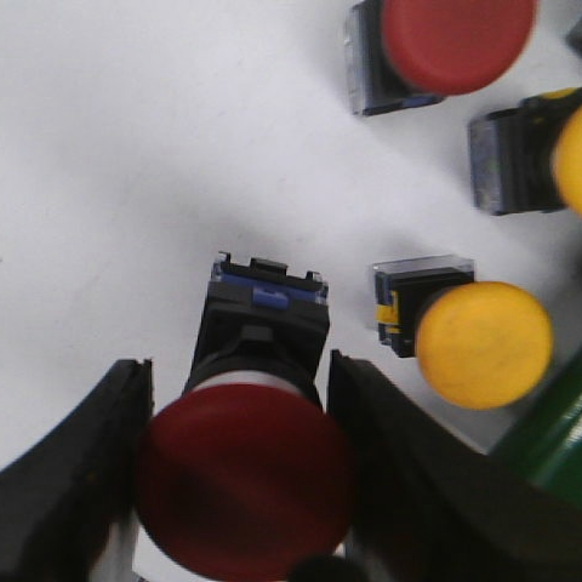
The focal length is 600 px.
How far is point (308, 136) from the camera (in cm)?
23.2
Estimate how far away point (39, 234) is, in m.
0.24
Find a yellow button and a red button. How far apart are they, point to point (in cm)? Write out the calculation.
Yellow button: at (484, 338), depth ≈ 17.0 cm
Red button: at (449, 47), depth ≈ 15.4 cm
Difference in the image plane ≈ 7.8 cm
Depth difference = 17.0 − 15.4 = 1.6 cm
Distance = √(difference in the image plane² + depth difference²) = √(7.8² + 1.6²) = 8.0 cm
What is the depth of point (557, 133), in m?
0.18
